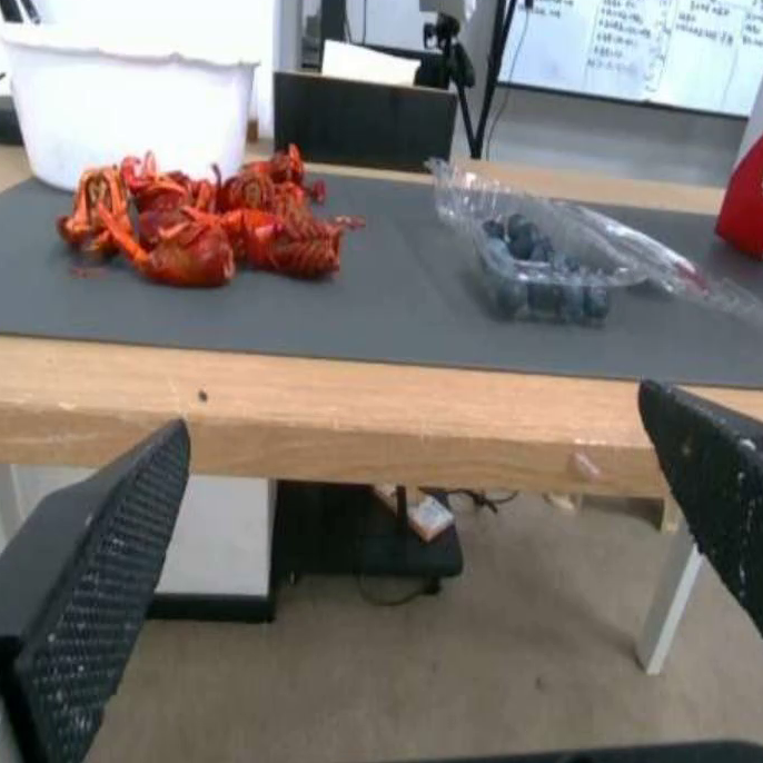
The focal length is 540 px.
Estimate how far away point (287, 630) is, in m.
1.134
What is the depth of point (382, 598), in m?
1.218
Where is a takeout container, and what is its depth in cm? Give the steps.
Pixel: (100, 97)
Edge pixels: (16, 106), (248, 108)
Size in the image = √((248 - 16)² + (108 - 106)²) = 232 px
True size ≈ 18.7 cm
Distance = focal length · true size / size in the image = 540 · 18.7 / 232 = 43.5 cm
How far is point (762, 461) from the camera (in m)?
0.083
